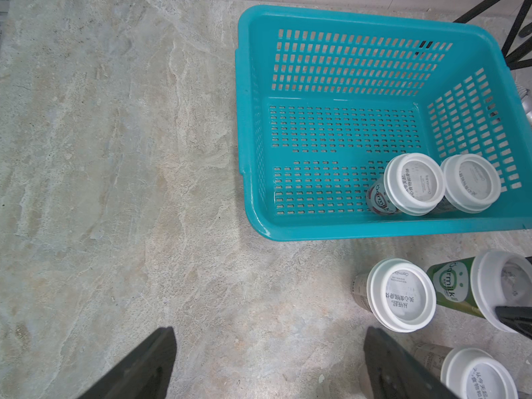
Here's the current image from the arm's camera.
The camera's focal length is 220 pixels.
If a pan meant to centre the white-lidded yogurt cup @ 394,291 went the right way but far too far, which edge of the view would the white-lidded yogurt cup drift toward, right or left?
left
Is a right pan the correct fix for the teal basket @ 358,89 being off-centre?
yes
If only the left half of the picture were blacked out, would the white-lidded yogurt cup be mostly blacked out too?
no
